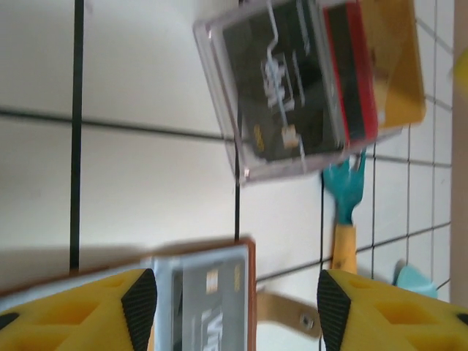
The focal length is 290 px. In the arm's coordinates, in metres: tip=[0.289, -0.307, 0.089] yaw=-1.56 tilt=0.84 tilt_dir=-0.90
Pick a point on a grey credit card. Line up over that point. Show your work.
Grey credit card: at (210, 291)
Where the gripper would land: (137, 242)
Offset right in the image: about 0.040 m
Offset up in the image: about -0.031 m
Image right, in the arm's axes = (cos(yaw), sin(yaw)) = (cos(-1.56), sin(-1.56)) = (0.011, -1.000)
Image up, in the arm's axes = (-sin(yaw), cos(yaw)) = (1.000, 0.011)
Move = offset right * image right + offset up * image up = 0.040 * (0.011, -1.000) + (-0.031) * (1.000, 0.011) = (-0.031, -0.040) m
Goal = tip + move = (0.289, -0.307) + (-0.031, -0.040) = (0.258, -0.347) m
Length of the move = sqrt((-0.031)^2 + (-0.040)^2) = 0.051 m
Lined up before the move (within 0.02 m)? 0.051 >= 0.02, so no
